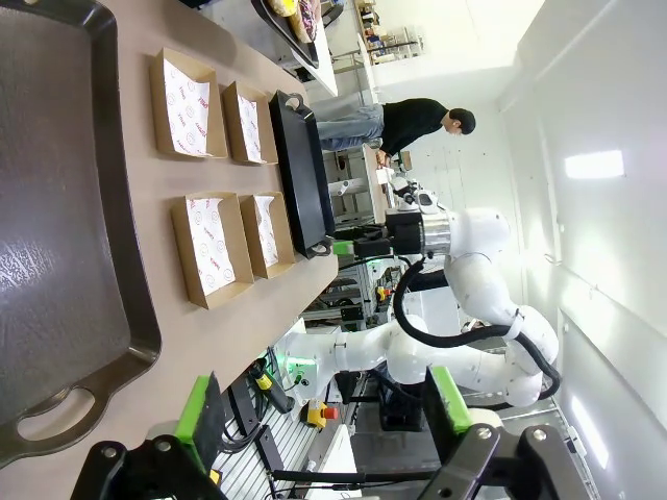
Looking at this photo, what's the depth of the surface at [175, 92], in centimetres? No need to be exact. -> roughly 45 cm
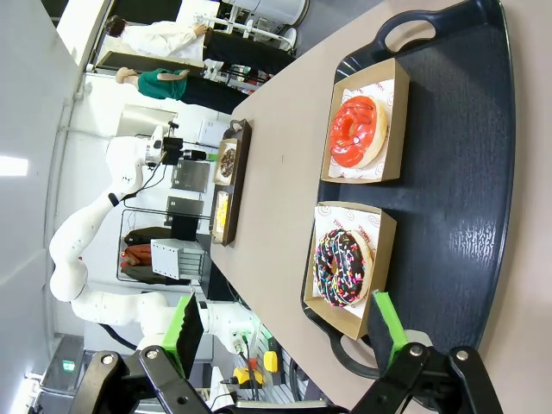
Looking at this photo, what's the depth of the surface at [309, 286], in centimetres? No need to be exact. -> roughly 43 cm
